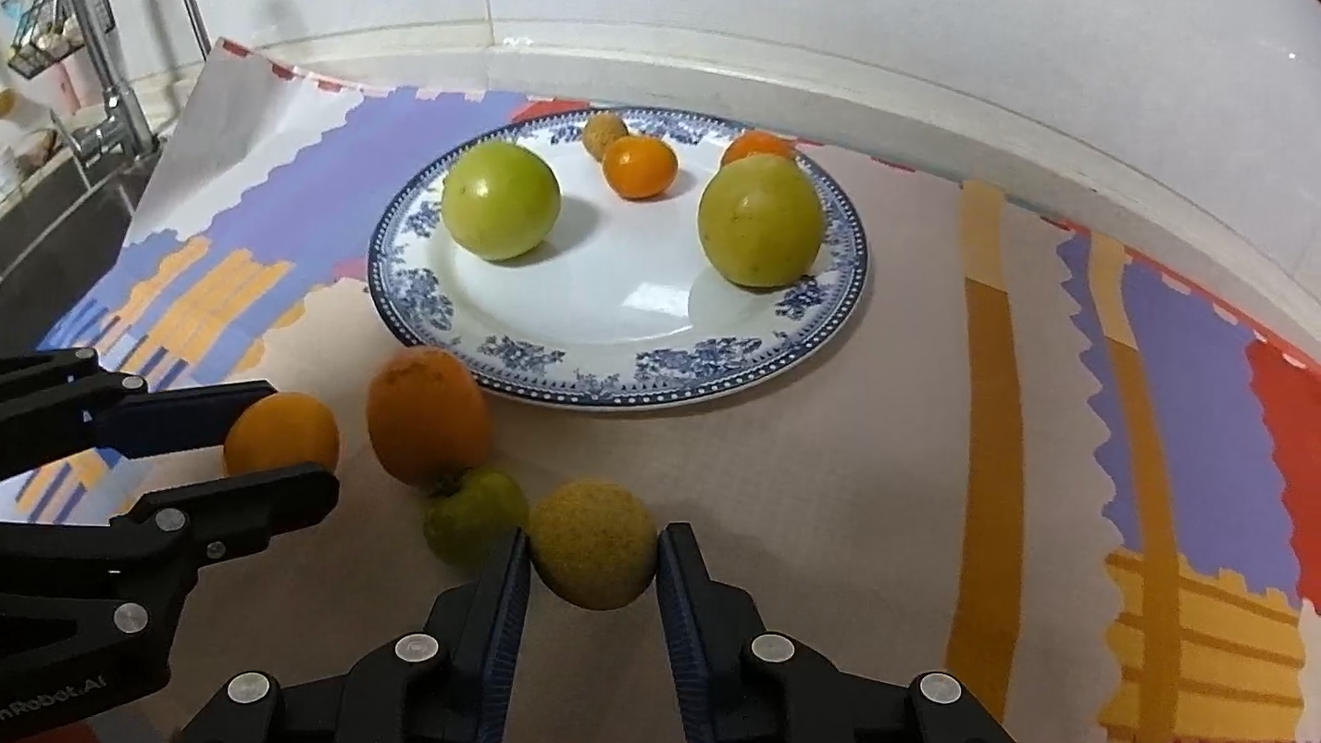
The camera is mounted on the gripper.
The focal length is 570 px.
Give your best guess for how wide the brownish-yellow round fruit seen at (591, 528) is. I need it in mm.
25 millimeters.
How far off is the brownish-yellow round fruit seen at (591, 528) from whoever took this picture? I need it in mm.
111 millimeters.
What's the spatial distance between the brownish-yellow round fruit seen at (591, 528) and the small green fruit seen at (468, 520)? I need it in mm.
43 millimeters.
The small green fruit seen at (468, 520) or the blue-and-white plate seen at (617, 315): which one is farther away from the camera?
The blue-and-white plate.
